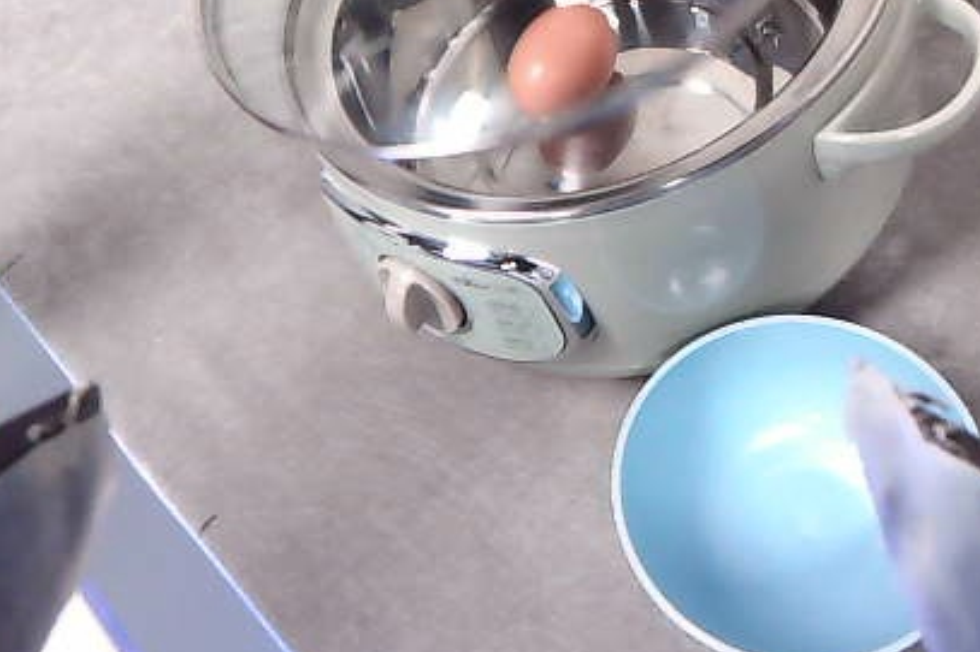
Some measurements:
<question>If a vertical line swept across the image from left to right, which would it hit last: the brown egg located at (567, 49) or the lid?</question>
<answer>The brown egg</answer>
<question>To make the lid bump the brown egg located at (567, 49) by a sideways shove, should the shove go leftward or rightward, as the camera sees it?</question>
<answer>Rightward</answer>
